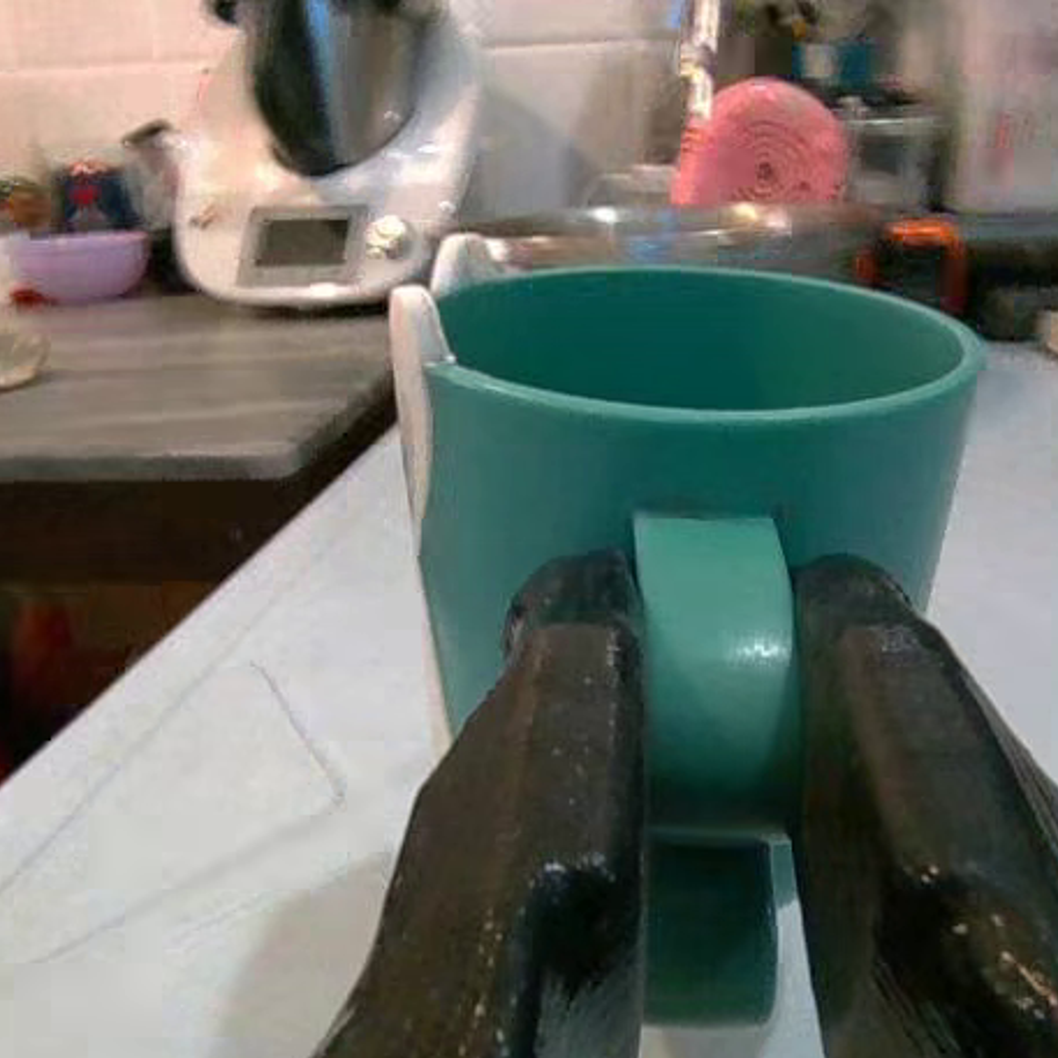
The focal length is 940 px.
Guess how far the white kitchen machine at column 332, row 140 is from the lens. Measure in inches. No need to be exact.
34 inches

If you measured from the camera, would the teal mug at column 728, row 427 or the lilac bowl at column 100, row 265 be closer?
The teal mug

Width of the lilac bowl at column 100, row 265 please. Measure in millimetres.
71 millimetres

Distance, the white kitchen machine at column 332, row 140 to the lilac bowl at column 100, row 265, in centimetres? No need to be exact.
34 centimetres

